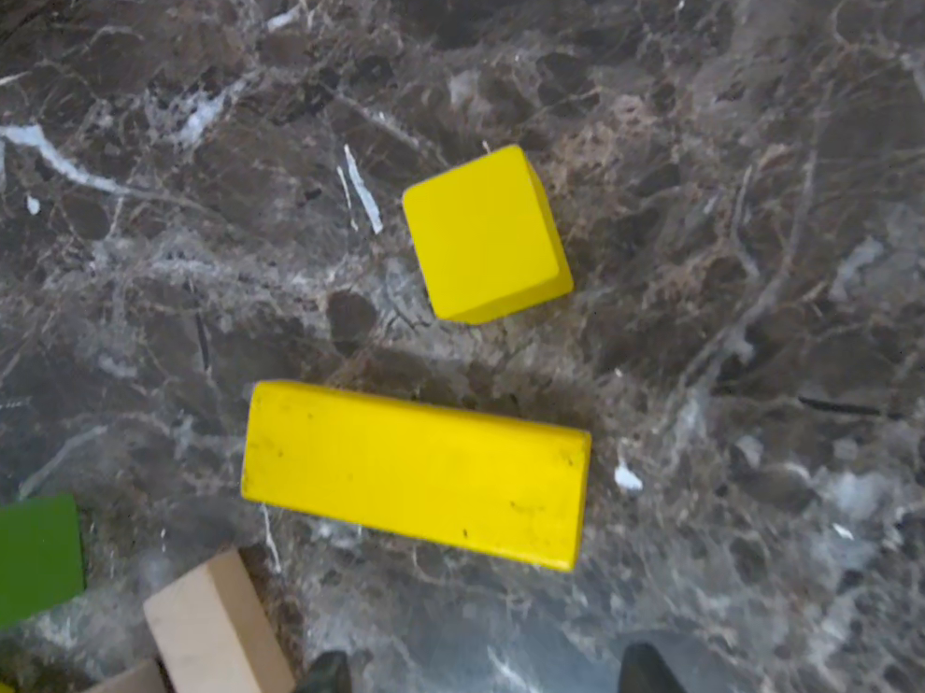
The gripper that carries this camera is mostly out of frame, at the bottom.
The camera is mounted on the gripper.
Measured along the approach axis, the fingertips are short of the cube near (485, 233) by 7.1 cm.
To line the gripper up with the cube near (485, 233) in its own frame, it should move 0.1 cm left and 4.2 cm up.
